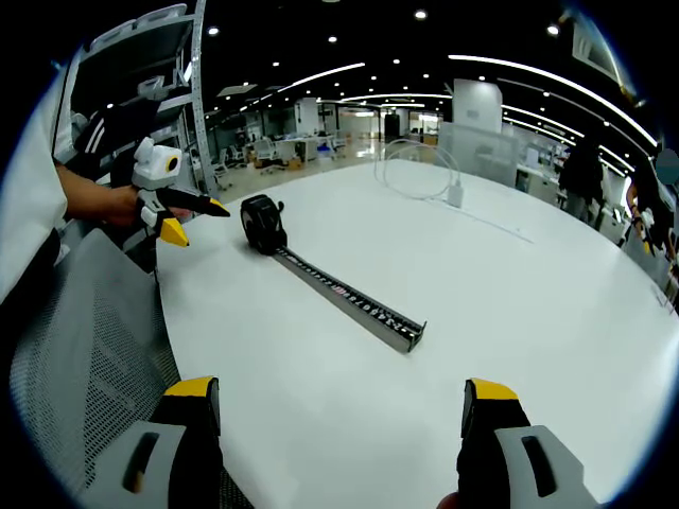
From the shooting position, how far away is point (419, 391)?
0.15m

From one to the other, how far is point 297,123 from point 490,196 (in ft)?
18.96

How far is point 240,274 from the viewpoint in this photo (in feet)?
0.96

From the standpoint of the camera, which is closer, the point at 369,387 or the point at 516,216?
the point at 369,387

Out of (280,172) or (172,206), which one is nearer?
(172,206)

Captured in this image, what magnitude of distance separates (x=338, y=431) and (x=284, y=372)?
6.9 centimetres

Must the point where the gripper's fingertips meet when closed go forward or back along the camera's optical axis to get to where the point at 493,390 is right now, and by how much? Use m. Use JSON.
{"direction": "back", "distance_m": 0.047}

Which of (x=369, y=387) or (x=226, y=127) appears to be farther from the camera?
(x=226, y=127)

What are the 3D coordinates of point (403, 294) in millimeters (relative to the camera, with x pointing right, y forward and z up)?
(69, 249, -28)

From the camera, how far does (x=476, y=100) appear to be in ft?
10.35

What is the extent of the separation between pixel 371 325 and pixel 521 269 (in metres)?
0.27

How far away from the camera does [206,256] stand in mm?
339

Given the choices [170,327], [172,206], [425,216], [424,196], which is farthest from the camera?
[424,196]

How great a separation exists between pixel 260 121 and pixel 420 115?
421.6 cm

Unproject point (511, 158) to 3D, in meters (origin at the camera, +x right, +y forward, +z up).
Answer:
(0.856, 0.796, 0.564)

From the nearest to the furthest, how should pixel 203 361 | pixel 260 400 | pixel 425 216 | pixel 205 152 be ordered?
pixel 260 400
pixel 203 361
pixel 425 216
pixel 205 152

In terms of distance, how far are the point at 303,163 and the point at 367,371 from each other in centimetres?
441.9

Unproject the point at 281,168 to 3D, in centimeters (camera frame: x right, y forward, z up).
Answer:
(-121.2, 401.4, 201.1)

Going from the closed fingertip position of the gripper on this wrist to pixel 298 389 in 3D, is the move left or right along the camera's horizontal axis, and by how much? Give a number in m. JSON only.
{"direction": "left", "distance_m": 0.040}

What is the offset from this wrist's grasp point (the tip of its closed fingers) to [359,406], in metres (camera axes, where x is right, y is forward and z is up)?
(0.008, 0.024, -0.043)

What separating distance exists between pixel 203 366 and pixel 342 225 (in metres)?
0.31

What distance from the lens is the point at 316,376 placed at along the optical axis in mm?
172

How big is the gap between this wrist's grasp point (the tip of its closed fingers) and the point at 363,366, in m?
0.06

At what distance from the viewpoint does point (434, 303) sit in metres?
0.23

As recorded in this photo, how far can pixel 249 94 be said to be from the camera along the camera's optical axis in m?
4.00

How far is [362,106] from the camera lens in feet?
15.85

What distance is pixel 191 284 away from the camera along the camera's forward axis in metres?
0.28
